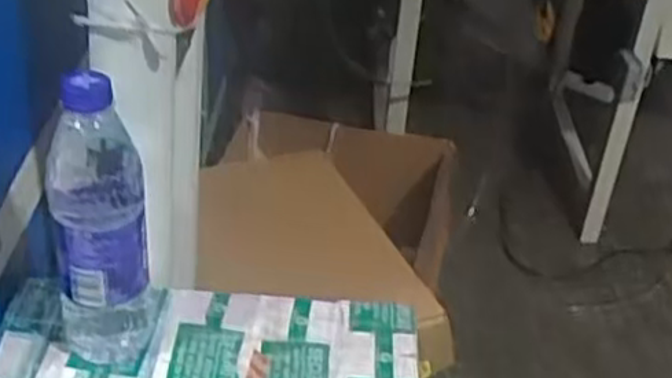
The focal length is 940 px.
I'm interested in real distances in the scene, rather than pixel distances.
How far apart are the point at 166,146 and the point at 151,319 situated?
0.471ft

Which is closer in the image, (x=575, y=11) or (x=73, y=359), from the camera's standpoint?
(x=73, y=359)

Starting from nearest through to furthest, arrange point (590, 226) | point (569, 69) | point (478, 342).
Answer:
point (478, 342) < point (590, 226) < point (569, 69)

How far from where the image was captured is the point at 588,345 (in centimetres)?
174.9

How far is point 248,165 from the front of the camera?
1.223 m

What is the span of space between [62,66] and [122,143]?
0.396 feet

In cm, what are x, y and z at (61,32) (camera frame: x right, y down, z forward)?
(-20.0, -11.4, 68.5)

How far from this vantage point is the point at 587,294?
6.205 feet

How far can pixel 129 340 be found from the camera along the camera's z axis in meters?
0.711

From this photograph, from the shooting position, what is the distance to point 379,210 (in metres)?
1.495

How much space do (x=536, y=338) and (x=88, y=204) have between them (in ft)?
4.137

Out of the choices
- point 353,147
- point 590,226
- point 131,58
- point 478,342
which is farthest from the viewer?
point 590,226

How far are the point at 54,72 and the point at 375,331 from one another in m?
0.316

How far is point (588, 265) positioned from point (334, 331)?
4.372 ft

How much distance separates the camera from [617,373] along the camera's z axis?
1.713 m

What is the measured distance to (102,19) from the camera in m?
0.663

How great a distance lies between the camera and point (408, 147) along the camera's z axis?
1.422 metres

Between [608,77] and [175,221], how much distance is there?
189.1 cm

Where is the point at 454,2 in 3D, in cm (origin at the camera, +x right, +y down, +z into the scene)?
(30.4, -48.0, 240.7)

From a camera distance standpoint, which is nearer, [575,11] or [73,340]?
[73,340]

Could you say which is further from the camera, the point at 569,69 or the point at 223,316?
the point at 569,69

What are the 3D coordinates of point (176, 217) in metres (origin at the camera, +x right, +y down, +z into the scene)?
(-0.146, 0.026, 0.865)

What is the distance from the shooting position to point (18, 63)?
71.1cm
